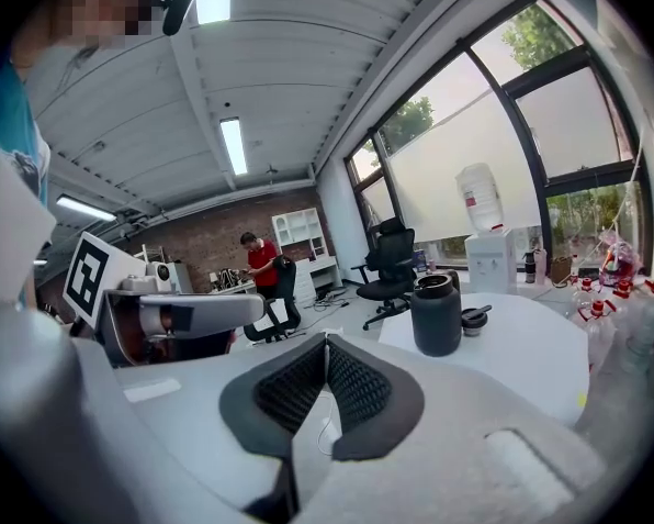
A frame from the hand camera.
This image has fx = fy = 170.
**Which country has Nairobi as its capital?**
Kenya

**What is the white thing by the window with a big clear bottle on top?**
It is a water dispenser.

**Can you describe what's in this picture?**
It is a wide-angle view of a bright workspace with large windows, a white table holding a dark bottle, black office chairs, a water dispenser, and a person in a red shirt near a brick wall.

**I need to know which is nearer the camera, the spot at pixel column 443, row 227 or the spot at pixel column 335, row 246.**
spot at pixel column 443, row 227

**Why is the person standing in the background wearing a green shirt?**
The shirt is red, not green.

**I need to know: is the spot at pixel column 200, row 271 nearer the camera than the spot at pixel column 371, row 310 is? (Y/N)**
N

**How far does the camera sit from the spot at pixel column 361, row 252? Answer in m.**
2.94

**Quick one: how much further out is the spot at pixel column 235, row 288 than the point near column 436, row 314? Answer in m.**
2.41

